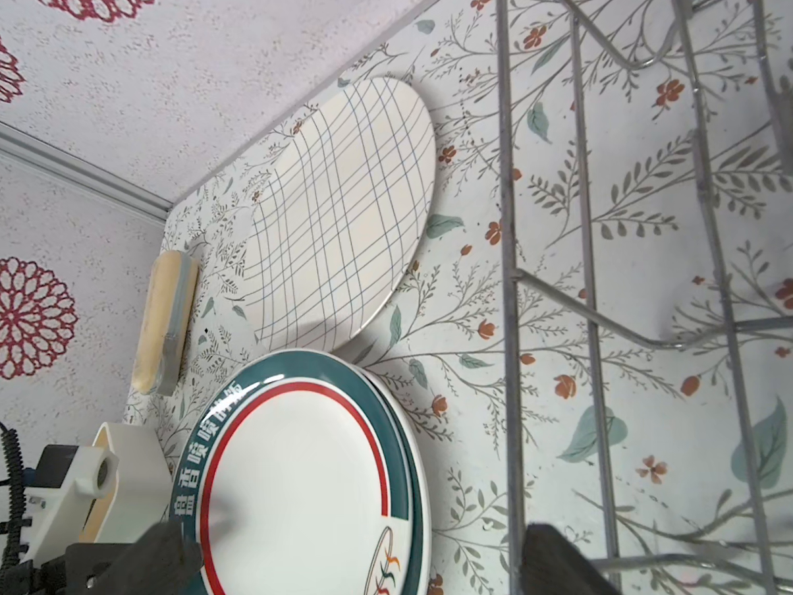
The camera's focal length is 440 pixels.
In 3D, how far are the fingertips from the dish rack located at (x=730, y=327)? about 17.6 centimeters
Tell me how far the end effector's fingertips are from the cream grid plate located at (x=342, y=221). about 33.6 centimeters
